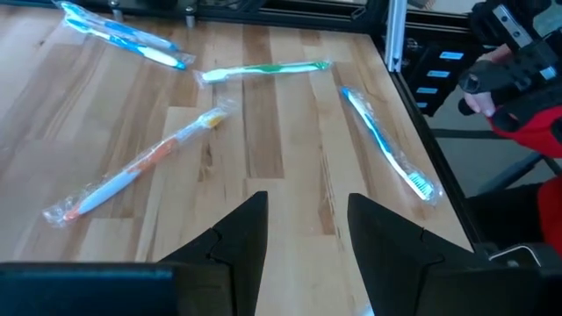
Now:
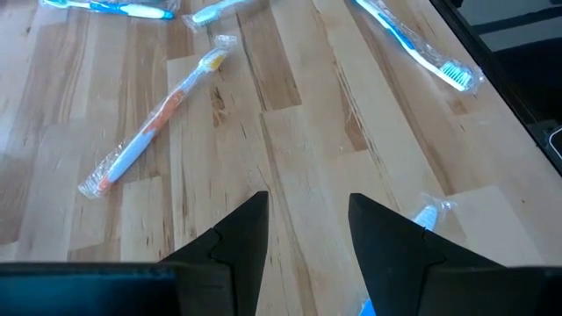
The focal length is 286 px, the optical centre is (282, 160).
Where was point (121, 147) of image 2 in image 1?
[102, 180]
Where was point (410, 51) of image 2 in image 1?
[386, 153]
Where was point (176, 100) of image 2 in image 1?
[168, 147]
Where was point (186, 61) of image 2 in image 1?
[187, 112]
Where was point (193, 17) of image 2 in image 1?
[203, 74]
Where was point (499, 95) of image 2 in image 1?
[453, 210]
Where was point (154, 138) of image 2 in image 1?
[136, 179]
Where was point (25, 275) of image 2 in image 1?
on the gripper
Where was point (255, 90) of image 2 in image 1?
[245, 156]
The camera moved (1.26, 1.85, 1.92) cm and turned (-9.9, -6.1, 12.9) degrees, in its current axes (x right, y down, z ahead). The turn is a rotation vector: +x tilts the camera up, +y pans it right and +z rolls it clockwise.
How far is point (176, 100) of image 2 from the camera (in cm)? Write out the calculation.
In image 1: (168, 147)
Lens distortion: small
With the camera's turn undone = (168, 147) rotated by (9.9, 6.1, -12.9) degrees = (195, 121)
Shift in y = 121 − 100 = 21 px
Pixels from centre = 121 − 160 = -39 px
Depth = (focal length × move down − pixels from centre × move ahead) / shift = (286 × 1.85 − (-39) × 1.92) / 21 = (529.1 − (-74.88)) / 21 = 603.98 / 21 = 28.8 cm
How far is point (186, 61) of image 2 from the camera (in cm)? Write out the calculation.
In image 1: (187, 112)
Lens distortion: small
With the camera's turn undone = (187, 112) rotated by (9.9, 6.1, -12.9) degrees = (203, 82)
Shift in y = 82 − 61 = 21 px
Pixels from centre = 82 − 160 = -78 px
Depth = (focal length × move down − pixels from centre × move ahead) / shift = (286 × 1.85 − (-78) × 1.92) / 21 = (529.1 − (-149.76)) / 21 = 678.86 / 21 = 32.3 cm
